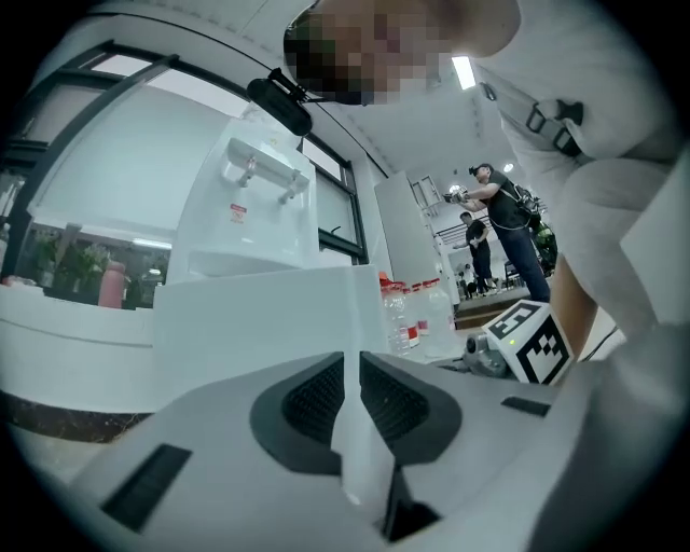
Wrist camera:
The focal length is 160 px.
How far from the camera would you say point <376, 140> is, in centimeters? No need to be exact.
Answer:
213
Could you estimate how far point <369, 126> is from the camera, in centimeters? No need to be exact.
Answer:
190
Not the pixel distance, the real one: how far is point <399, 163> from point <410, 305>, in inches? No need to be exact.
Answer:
112
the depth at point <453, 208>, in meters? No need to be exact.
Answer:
6.32
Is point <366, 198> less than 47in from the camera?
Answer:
No.
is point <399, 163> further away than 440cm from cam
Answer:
No.
